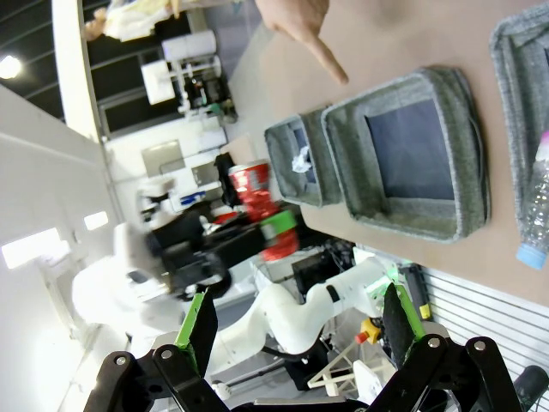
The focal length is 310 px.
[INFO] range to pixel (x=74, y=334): 214.5 cm
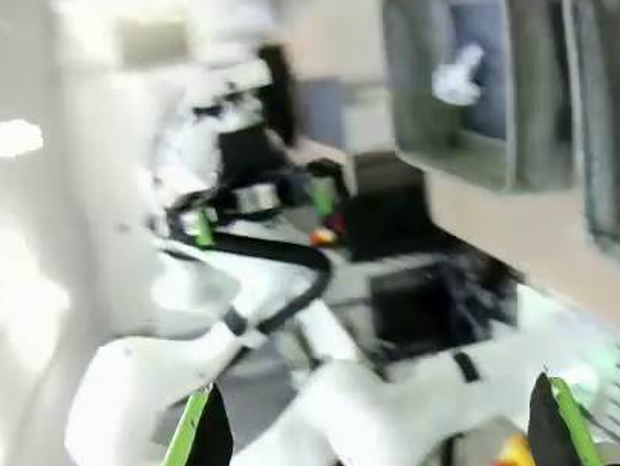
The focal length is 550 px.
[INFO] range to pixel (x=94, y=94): 502.5 cm
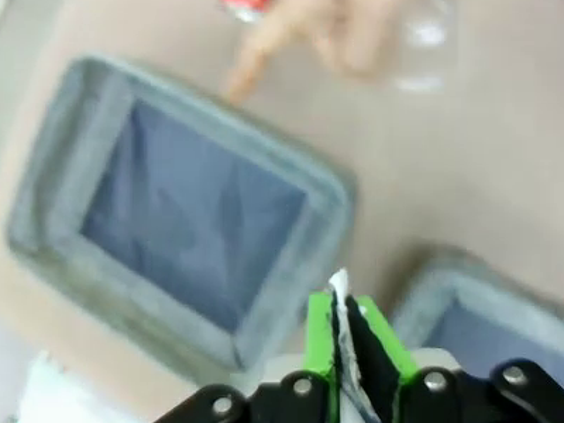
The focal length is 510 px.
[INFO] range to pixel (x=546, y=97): 44.0 cm
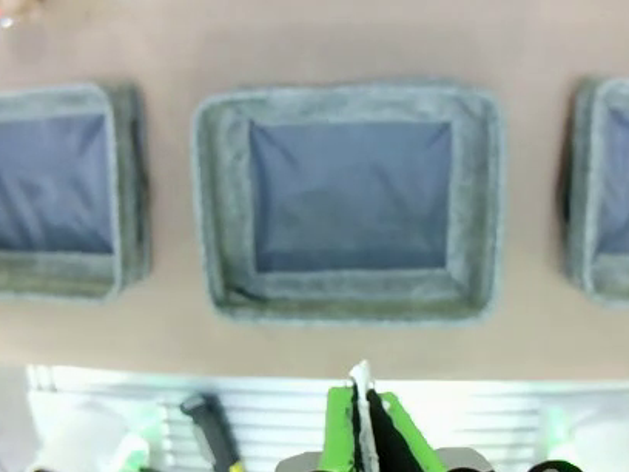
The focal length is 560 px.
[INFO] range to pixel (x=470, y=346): 61.5 cm
